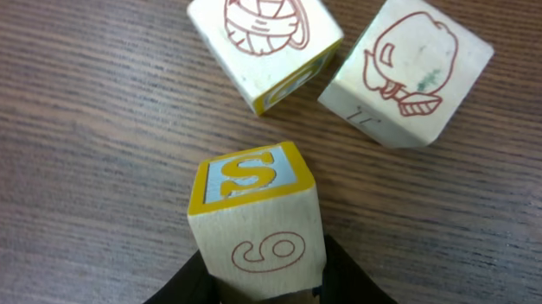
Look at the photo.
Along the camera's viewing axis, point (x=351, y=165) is 3.9 in out.
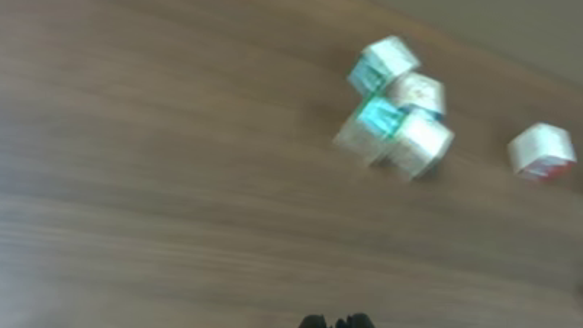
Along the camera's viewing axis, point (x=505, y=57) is 17.0 in out.
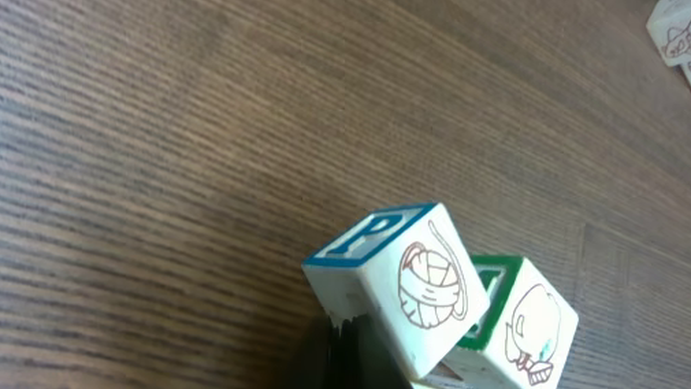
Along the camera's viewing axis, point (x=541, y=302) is 4.8 in out.
